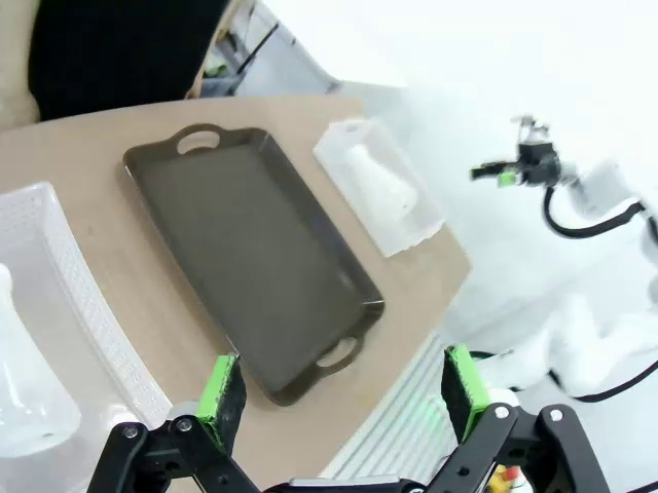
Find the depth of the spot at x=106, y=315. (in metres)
0.291 metres.

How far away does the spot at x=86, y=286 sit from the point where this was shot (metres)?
I'd say 0.295 metres.

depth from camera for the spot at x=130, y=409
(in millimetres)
It's 323 millimetres away.

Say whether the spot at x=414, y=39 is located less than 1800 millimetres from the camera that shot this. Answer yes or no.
Yes

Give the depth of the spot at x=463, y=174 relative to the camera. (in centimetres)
Its depth is about 152.1 centimetres.

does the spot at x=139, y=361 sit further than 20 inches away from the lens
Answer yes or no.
No

